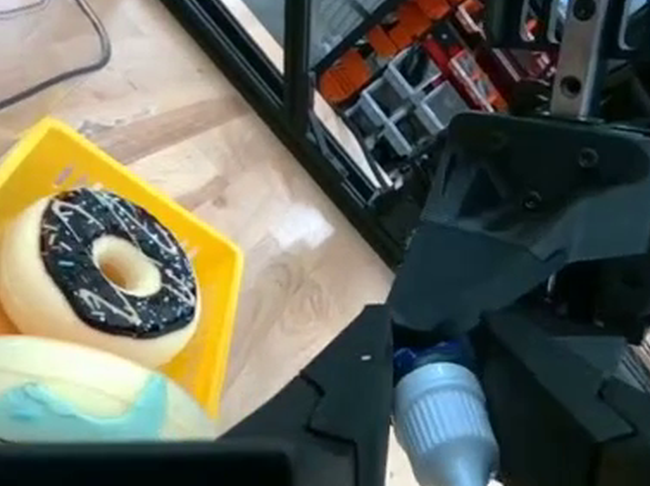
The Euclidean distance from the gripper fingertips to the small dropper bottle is 0.9 inches.
